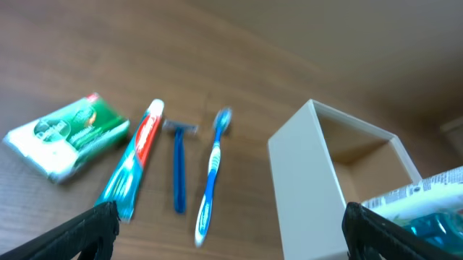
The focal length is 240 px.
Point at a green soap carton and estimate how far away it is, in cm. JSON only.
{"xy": [68, 136], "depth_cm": 21.5}
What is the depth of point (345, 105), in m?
0.60
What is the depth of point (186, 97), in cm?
35.8
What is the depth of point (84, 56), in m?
0.32
